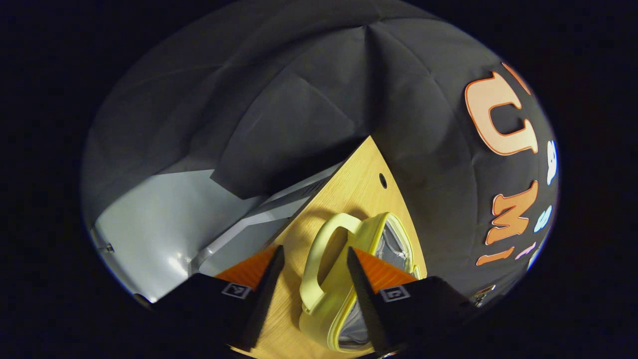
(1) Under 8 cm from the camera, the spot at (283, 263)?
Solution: nope
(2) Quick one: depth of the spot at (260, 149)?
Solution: 71.6 cm
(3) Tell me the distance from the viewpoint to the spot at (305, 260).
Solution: 17.2 cm
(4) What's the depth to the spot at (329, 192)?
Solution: 25.7 cm
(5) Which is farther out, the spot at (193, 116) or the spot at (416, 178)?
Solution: the spot at (416, 178)
